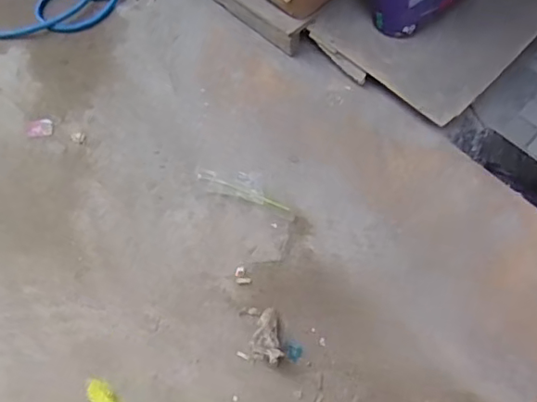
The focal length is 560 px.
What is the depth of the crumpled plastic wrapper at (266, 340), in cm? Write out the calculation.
Opposite edges: (266, 308), (272, 365)
True size ≈ 13.7 cm
Apparent size = sqrt((272 - 266)^2 + (365 - 308)^2) = 57 px
Distance = focal length * true size / apparent size = 560 * 13.7 / 57 = 134.6 cm
